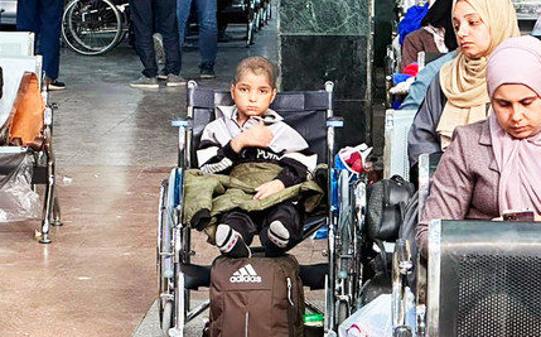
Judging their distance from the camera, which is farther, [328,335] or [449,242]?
[328,335]

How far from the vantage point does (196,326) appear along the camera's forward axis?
647 cm

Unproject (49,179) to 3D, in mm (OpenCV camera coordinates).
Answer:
(-1165, 60, 8125)

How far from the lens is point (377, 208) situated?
550cm

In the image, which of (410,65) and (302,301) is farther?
(410,65)

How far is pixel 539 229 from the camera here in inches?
147

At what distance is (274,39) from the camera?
18.3 m

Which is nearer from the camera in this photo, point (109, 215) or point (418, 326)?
point (418, 326)

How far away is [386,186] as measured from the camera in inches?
215

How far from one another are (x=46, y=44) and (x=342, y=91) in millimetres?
4514

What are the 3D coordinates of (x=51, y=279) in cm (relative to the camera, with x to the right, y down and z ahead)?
(-104, 52, 727)

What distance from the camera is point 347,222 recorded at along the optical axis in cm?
599

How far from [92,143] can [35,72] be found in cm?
258

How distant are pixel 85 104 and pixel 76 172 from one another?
10.3 feet

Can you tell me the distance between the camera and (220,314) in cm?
564

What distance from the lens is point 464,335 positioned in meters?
3.73

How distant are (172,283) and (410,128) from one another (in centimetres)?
112

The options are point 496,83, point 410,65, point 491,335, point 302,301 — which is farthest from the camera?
point 410,65

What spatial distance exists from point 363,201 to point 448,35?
9.66 ft

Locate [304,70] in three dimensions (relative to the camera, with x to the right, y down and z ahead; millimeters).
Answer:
(213, -617, 9612)

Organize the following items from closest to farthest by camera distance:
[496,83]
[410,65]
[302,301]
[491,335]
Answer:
[491,335] < [496,83] < [302,301] < [410,65]

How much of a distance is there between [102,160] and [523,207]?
20.2 ft

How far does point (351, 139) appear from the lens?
9632 mm
